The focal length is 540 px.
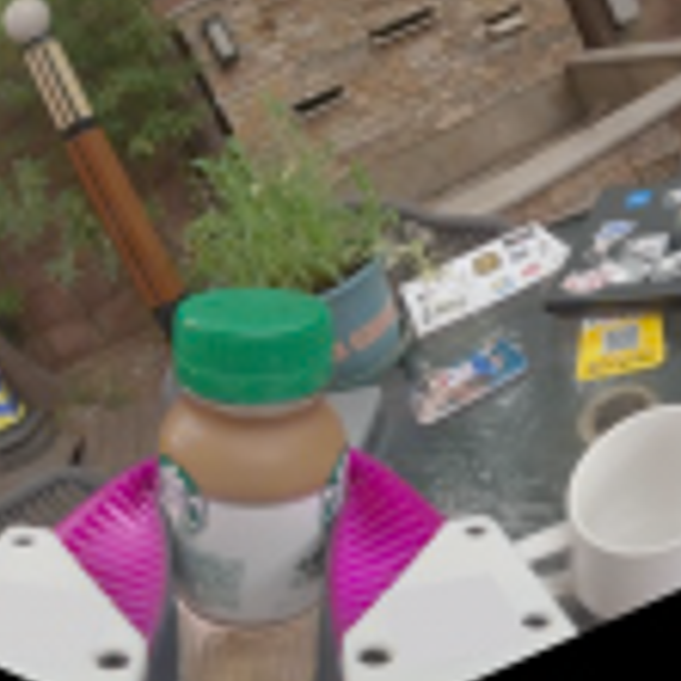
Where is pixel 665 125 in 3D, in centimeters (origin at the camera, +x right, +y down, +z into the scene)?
(137.2, -77.0, 175.8)

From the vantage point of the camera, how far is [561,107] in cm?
363.4

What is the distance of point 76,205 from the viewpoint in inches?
90.50

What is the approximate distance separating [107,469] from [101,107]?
177.8 cm

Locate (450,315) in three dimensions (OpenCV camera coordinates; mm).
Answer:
(127, -25, 607)

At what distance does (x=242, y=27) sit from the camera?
2951 millimetres

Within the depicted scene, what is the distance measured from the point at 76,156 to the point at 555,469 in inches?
96.34

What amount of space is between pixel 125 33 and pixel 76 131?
0.633m

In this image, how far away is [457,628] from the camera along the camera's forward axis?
0.114 meters

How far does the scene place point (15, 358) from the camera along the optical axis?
265.6 centimetres

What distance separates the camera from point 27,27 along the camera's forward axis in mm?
1855

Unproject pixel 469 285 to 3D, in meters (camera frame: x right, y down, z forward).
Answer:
(0.160, -0.063, 0.648)

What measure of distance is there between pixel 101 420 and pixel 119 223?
1103 mm

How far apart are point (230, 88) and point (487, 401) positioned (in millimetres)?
3199

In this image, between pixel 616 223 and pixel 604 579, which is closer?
pixel 604 579

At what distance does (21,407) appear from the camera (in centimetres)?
260.1

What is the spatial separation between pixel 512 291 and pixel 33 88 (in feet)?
8.924

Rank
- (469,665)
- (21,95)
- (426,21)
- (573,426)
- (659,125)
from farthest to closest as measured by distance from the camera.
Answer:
(426,21) > (21,95) > (659,125) > (573,426) > (469,665)

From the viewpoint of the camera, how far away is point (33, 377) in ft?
8.955

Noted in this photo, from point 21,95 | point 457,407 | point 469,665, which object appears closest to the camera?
point 469,665

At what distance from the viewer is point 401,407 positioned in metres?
0.505

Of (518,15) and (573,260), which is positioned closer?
(573,260)

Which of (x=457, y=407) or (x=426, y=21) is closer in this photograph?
(x=457, y=407)
